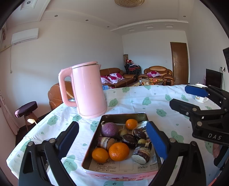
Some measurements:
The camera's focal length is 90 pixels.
What's the camera depth reading for the point at (92, 49)? Report lengths in m.
2.797 m
is the upright pale pink electric kettle at (88, 91) more distant from the lens than the round purple passion fruit at (109, 129)
yes
Of the point at (96, 38) and the point at (136, 104), which sits deeper in the scene?
the point at (96, 38)
Is it more than 0.27 m from the camera to the counter at (143, 105)?
yes
